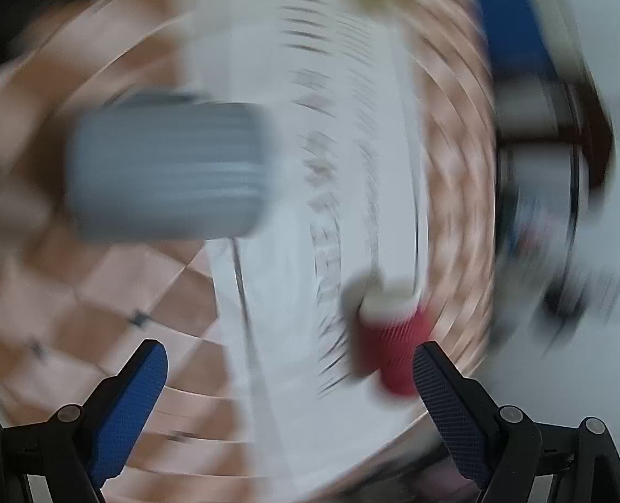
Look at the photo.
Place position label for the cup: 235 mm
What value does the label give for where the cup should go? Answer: The label gives 235 mm for where the cup should go.
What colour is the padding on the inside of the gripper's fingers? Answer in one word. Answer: Blue
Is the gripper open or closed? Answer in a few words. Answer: It is open.
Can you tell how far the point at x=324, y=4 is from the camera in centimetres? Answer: 23.7 cm
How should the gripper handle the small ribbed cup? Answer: Grip it gently around its sides so that it doesn't get crushed.
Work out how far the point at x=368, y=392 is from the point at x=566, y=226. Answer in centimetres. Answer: 188.3 cm
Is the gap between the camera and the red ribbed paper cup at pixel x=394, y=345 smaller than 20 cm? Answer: no
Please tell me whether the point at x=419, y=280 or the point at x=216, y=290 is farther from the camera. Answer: the point at x=419, y=280
